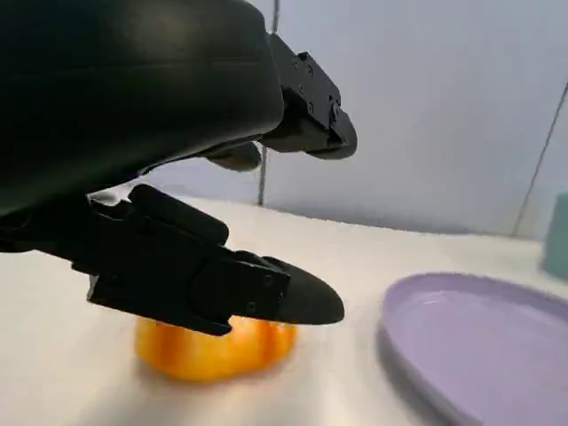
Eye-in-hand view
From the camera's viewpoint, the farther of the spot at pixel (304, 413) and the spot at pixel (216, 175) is the spot at pixel (216, 175).
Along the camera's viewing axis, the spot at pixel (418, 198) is 526 mm out.
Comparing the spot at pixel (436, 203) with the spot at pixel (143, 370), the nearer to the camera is the spot at pixel (143, 370).
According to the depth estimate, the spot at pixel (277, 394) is 199 mm from the camera.
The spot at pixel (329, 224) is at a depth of 516 mm.
